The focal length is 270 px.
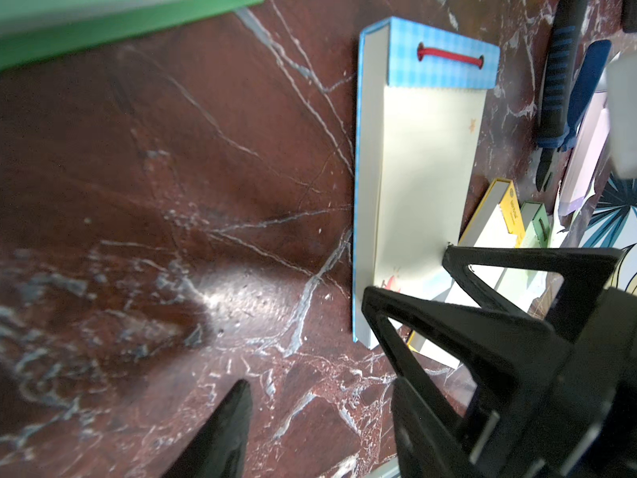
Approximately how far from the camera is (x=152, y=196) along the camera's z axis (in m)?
0.082

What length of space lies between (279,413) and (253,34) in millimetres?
161

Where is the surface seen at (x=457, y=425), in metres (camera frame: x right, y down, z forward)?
(0.053, 0.066, 0.101)

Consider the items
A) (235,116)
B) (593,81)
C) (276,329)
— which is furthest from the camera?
(593,81)

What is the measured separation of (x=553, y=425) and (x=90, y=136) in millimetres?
133

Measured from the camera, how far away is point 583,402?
0.197ft

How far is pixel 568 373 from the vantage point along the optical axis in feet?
0.218

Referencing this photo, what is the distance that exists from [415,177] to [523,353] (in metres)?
0.083

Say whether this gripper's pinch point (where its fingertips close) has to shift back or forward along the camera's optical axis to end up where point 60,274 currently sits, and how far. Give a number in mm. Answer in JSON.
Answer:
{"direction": "back", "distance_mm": 21}

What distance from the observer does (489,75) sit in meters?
0.142

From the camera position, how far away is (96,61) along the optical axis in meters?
0.067

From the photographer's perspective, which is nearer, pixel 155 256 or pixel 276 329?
pixel 155 256

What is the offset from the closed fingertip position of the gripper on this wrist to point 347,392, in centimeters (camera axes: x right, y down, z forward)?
(1.9, 4.7, 8.6)

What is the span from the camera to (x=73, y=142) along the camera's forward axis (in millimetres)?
68

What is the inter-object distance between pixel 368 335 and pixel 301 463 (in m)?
0.093

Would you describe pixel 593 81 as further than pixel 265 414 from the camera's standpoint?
Yes

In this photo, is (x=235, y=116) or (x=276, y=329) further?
(x=276, y=329)

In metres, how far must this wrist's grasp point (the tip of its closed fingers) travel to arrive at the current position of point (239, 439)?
0.029

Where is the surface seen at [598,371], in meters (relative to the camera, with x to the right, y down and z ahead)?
(0.070, 0.031, 0.067)

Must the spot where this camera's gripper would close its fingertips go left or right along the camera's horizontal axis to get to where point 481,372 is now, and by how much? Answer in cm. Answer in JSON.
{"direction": "right", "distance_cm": 4.7}

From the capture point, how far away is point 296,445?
16.3cm

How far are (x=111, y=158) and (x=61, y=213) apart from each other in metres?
0.018

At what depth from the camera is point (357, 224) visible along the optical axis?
0.433ft

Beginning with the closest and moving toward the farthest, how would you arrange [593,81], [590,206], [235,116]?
[235,116] → [593,81] → [590,206]

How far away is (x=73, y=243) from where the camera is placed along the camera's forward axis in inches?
2.91

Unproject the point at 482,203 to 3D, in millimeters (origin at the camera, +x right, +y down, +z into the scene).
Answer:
(133, -27, 216)

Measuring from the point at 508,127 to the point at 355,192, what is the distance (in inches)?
6.77
